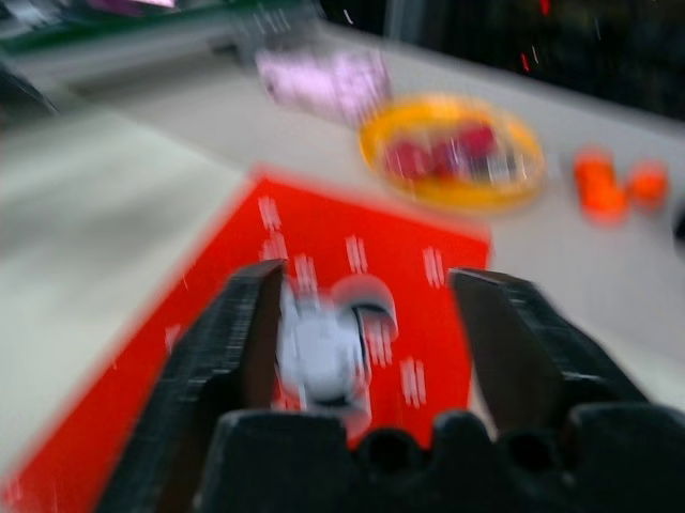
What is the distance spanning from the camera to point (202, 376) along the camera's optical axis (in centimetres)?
6.1

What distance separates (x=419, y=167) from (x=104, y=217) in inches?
10.95

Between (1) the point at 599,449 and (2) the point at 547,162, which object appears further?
(2) the point at 547,162

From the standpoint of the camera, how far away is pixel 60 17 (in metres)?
0.445

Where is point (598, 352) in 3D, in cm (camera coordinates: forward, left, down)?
(6.6, -4.1, 1.5)

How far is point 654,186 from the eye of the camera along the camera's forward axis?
391 millimetres

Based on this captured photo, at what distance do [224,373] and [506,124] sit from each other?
18.71 inches

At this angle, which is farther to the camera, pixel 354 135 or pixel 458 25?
pixel 458 25

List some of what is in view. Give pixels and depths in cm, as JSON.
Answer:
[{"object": "yellow bowl", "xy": [450, 150], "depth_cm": 39.8}]

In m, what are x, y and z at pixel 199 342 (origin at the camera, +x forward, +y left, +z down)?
(0.066, 0.022, 0.014)

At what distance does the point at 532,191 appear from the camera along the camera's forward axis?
387mm

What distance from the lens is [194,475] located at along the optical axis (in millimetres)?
61

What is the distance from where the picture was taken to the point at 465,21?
0.881m

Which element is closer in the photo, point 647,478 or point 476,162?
point 647,478

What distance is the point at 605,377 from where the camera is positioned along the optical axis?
2.43 inches

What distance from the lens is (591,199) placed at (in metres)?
0.385

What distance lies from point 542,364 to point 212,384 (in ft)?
0.164

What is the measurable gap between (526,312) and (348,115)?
1.446 ft
